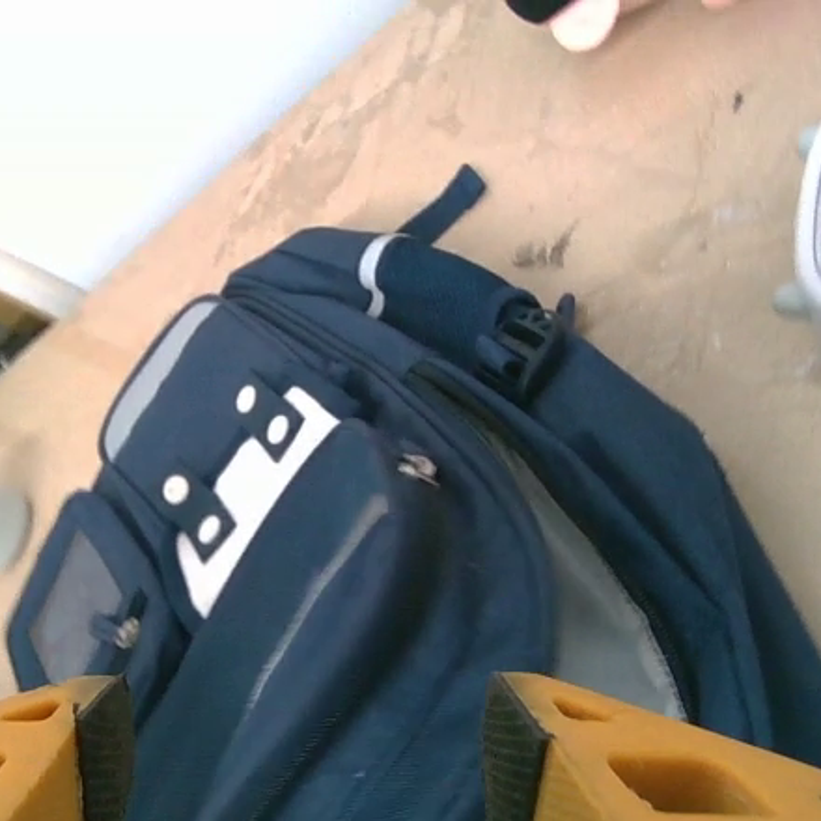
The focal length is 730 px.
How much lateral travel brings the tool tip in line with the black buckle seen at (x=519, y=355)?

7.6 centimeters to the right

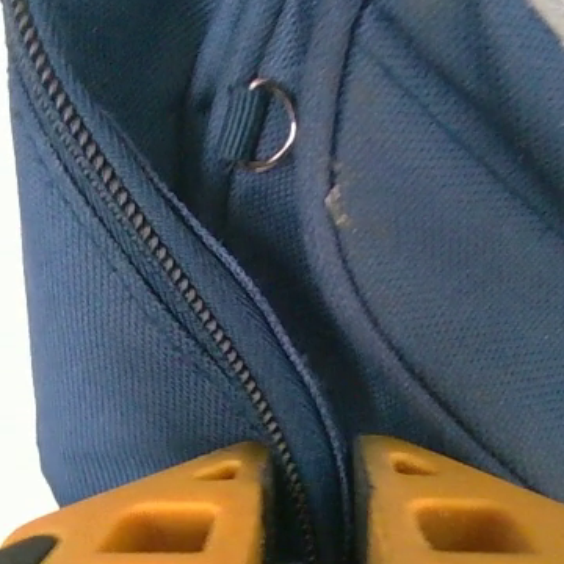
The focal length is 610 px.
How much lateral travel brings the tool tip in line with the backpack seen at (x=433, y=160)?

1.5 centimeters to the right

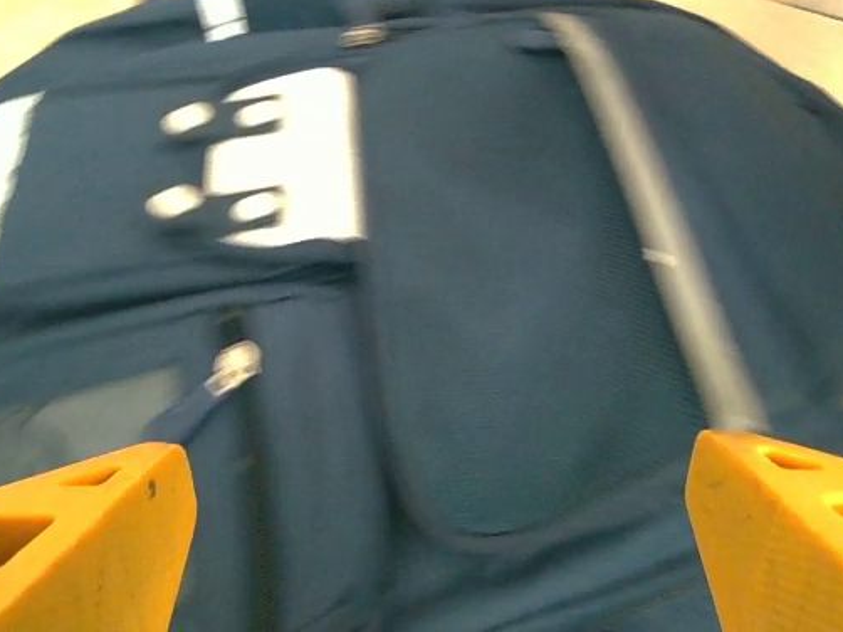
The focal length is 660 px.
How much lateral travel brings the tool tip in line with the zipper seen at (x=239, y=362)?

7.1 centimeters to the left

